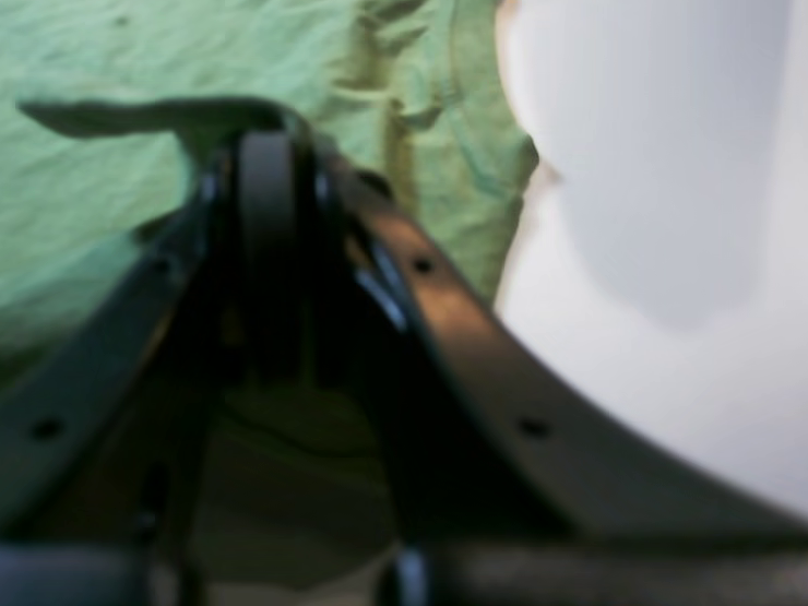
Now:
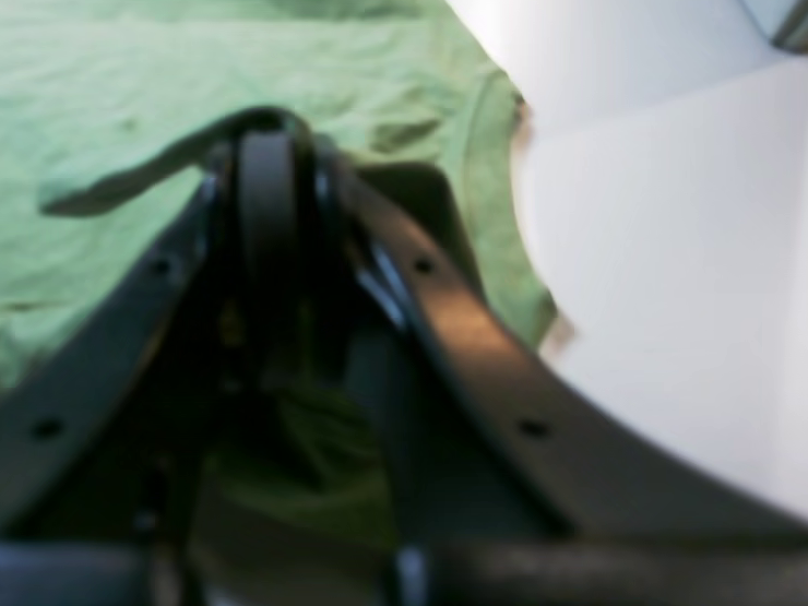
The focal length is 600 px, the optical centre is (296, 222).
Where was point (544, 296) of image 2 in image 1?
[526, 142]
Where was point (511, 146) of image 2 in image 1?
[497, 14]
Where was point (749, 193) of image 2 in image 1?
[732, 41]
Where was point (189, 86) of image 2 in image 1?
out of view
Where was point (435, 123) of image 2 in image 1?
out of view
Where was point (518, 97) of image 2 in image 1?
out of view
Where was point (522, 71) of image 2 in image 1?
out of view
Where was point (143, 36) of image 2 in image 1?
out of view
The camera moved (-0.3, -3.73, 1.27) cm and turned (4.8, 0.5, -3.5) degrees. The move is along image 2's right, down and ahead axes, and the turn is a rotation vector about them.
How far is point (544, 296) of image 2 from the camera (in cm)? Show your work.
Same point in image 1: (526, 142)
Lens distortion: small
Without the rotation = (526, 142) rotated by (-4.8, -0.5, 3.5) degrees = (521, 207)
Disparity in y = 207 − 296 = -89 px
Pixels from centre = 207 − 222 = -15 px
Depth = (focal length × move down − pixels from centre × move ahead) / disparity = (600 × (-3.73) − (-15) × 1.27) / (-89) = (-2238 − (-19.05)) / (-89) = -2218.95 / (-89) = 24.9 cm
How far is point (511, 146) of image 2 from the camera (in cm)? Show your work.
Same point in image 1: (497, 14)
Lens distortion: small
Without the rotation = (497, 14) rotated by (-4.8, -0.5, 3.5) degrees = (497, 81)
Disparity in y = 81 − 146 = -65 px
Pixels from centre = 81 − 222 = -141 px
Depth = (focal length × move down − pixels from centre × move ahead) / disparity = (600 × (-3.73) − (-141) × 1.27) / (-65) = (-2238 − (-179.07)) / (-65) = -2058.93 / (-65) = 31.7 cm
